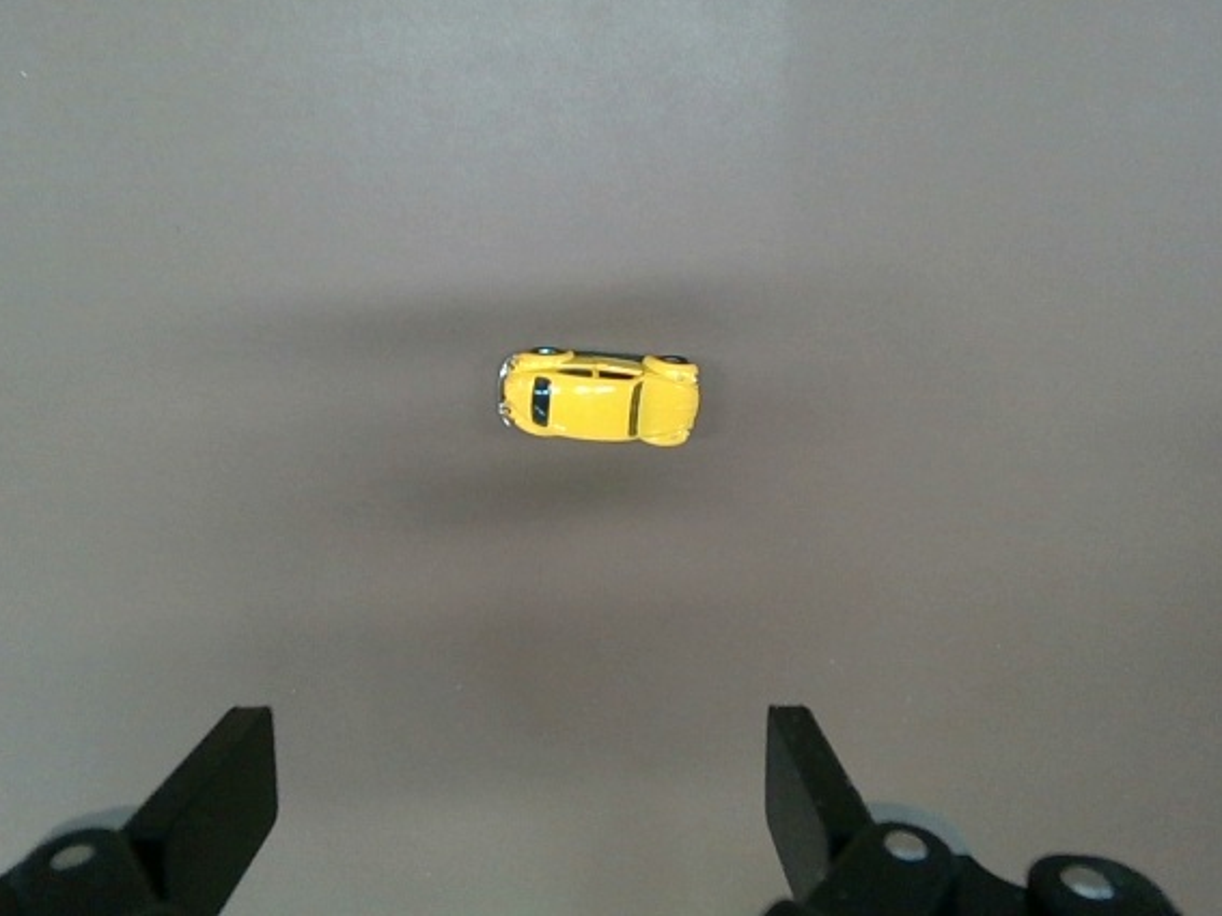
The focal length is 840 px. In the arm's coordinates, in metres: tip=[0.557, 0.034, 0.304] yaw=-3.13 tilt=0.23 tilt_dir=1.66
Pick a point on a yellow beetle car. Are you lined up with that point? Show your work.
Yellow beetle car: pixel (557, 393)
Where the gripper would land: (544, 342)
Error right in the image ≈ 0.007 m
Error up in the image ≈ -0.019 m
Image right, in the arm's axes = (cos(yaw), sin(yaw)) = (cos(-3.13), sin(-3.13)) = (-1.000, -0.012)
Image up, in the arm's axes = (-sin(yaw), cos(yaw)) = (0.012, -1.000)
Move = error right × image right + error up × image up = 0.007 × (-1.000, -0.012) + (-0.019) × (0.012, -1.000) = (-0.007, 0.019) m
Goal = tip + move = (0.557, 0.034) + (-0.007, 0.019) = (0.550, 0.053) m
Distance to move = √((-0.007)² + 0.019²) = 0.02025 m
Lined up (within 0.02 m)? 0.02025 ≥ 0.02, so no
